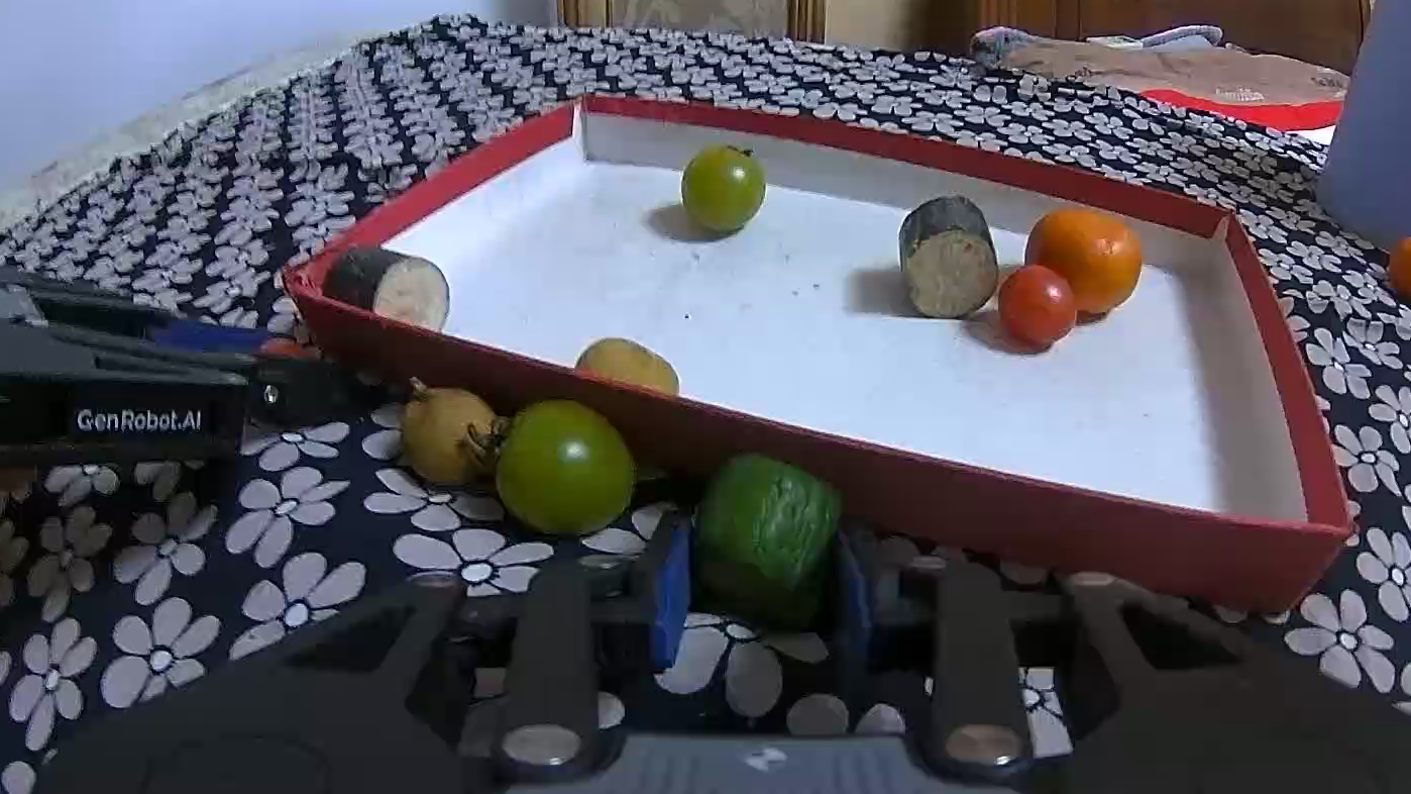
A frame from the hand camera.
Measure the width of the green tomato at (562, 479) from the image. Measure in cm. Reply in plain English.
Just about 3.3 cm.

Could you work out the distance between the small orange at (1095, 251) and the small red tomato at (1034, 301), in cm? Reply in plain English.
Approximately 3.4 cm.

Of the green tomato at (562, 479) and the small orange at (1095, 251), which has the smaller depth? Reply in plain English.
That's the green tomato.

